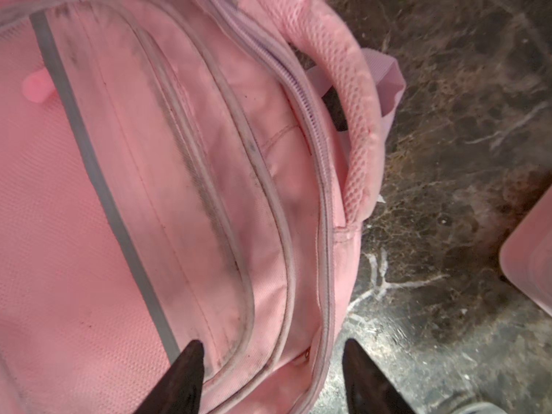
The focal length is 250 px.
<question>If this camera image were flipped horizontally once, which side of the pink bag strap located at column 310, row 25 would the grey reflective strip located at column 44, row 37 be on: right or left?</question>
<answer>right</answer>
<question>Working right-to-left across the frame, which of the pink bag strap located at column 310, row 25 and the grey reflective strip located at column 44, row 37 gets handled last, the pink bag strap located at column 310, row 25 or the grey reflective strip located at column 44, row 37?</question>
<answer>the grey reflective strip</answer>
